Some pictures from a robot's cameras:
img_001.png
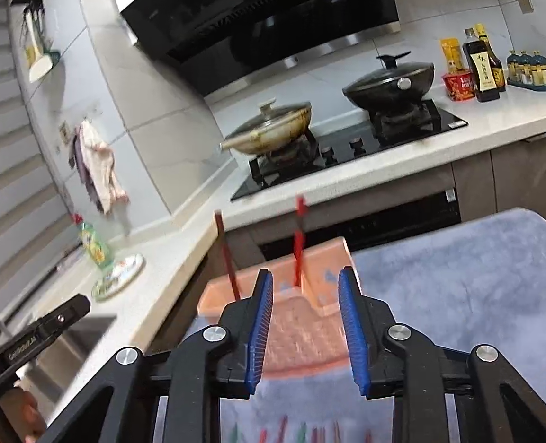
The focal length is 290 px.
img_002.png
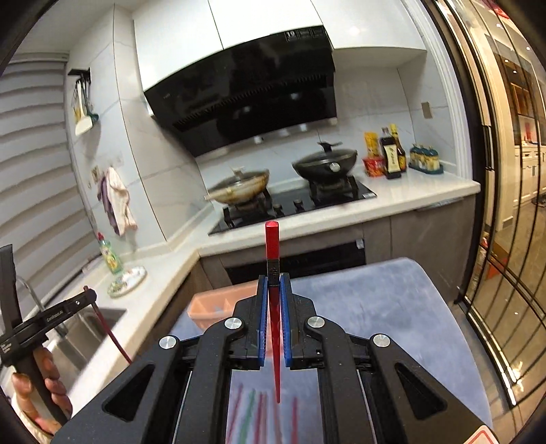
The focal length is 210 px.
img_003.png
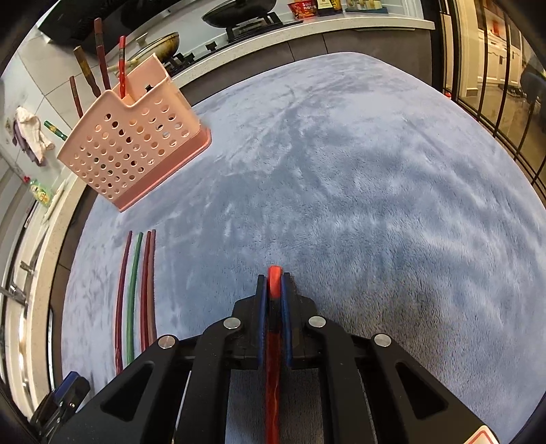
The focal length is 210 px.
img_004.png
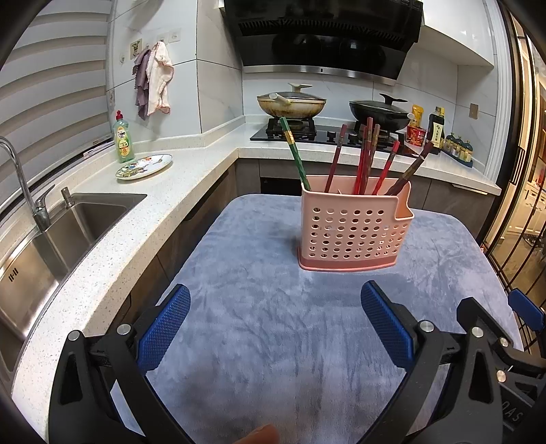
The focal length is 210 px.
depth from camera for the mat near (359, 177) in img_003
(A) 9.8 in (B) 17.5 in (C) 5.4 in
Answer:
C
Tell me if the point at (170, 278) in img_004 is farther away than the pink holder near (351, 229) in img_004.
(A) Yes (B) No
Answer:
A
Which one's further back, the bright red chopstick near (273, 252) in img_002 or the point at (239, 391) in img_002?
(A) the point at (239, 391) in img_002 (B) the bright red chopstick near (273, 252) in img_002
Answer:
A
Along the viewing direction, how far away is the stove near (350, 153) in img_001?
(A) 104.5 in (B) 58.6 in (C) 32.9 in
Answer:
C
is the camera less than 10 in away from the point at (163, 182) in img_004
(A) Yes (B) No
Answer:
B
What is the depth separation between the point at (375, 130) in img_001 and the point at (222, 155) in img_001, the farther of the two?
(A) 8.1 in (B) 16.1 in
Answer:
B
